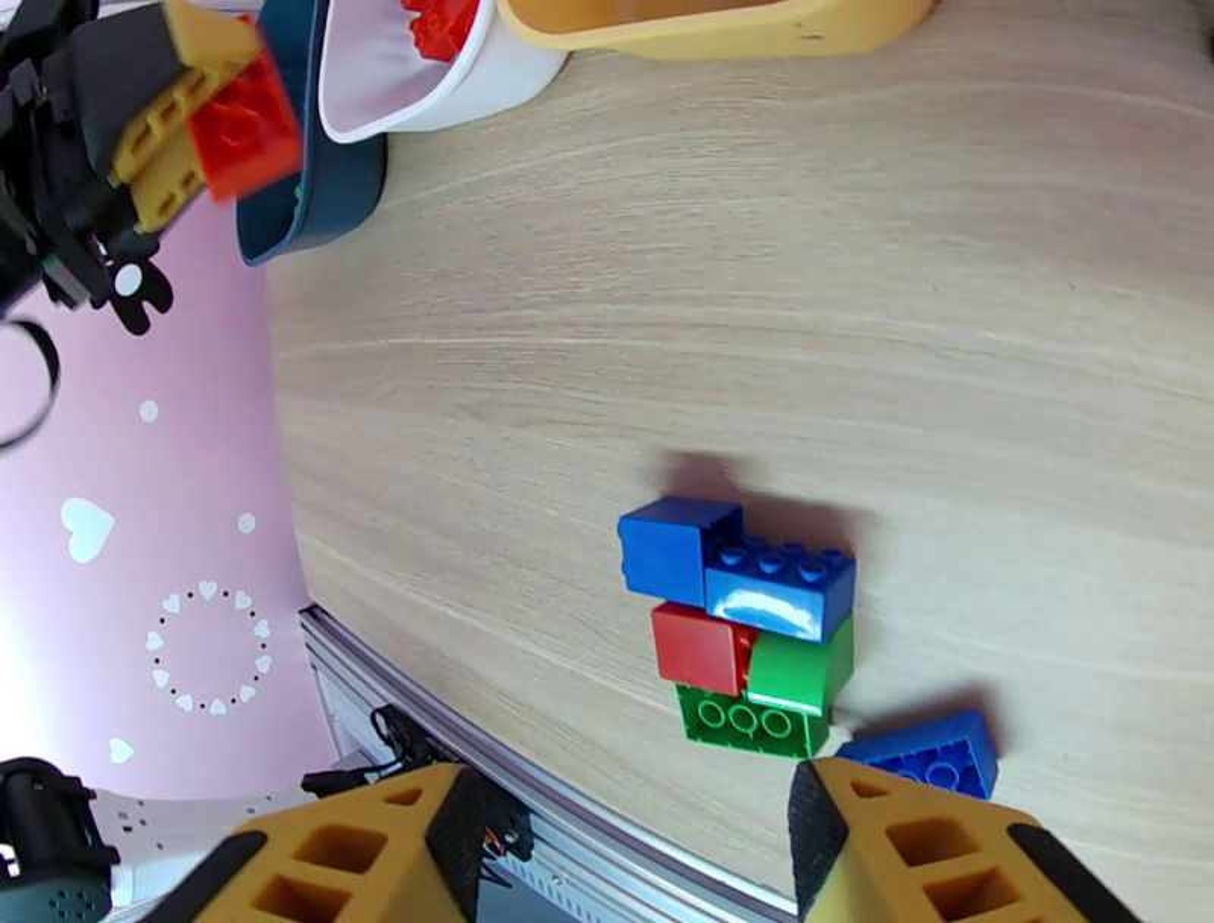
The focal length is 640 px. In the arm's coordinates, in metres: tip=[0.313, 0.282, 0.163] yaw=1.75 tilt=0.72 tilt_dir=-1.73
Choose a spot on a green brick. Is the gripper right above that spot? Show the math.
Green brick: pixel (713, 718)
Spot straight below the gripper: (920, 531)
Error right in the image ≈ -0.070 m
Error up in the image ≈ -0.095 m
Image right, in the arm's axes = (cos(yaw), sin(yaw)) = (cos(1.75), sin(1.75)) = (-0.178, 0.984)
Image up, in the arm's axes = (-sin(yaw), cos(yaw)) = (-0.984, -0.178)
Move = error right * image right + error up * image up = -0.070 * (-0.178, 0.984) + (-0.095) * (-0.984, -0.178) = (0.106, -0.052) m
New position = tip + move = (0.313, 0.282) + (0.106, -0.052) = (0.419, 0.230) m
Length of the move = sqrt(0.106^2 + (-0.052)^2) = 0.118 m
Lined up (within 0.02 m)? 0.118 >= 0.02, so no
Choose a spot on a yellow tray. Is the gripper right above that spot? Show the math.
Yellow tray: pixel (668, 31)
Spot straight below the gripper: (920, 531)
Error right in the image ≈ -0.054 m
Error up in the image ≈ 0.155 m
Image right, in the arm's axes = (cos(yaw), sin(yaw)) = (cos(1.75), sin(1.75)) = (-0.178, 0.984)
Image up, in the arm's axes = (-sin(yaw), cos(yaw)) = (-0.984, -0.178)
Move = error right * image right + error up * image up = -0.054 * (-0.178, 0.984) + 0.155 * (-0.984, -0.178) = (-0.143, -0.081) m
New position = tip + move = (0.313, 0.282) + (-0.143, -0.081) = (0.170, 0.201) m
Length of the move = sqrt((-0.143)^2 + (-0.081)^2) = 0.164 m
Lined up (within 0.02 m)? 0.164 >= 0.02, so no
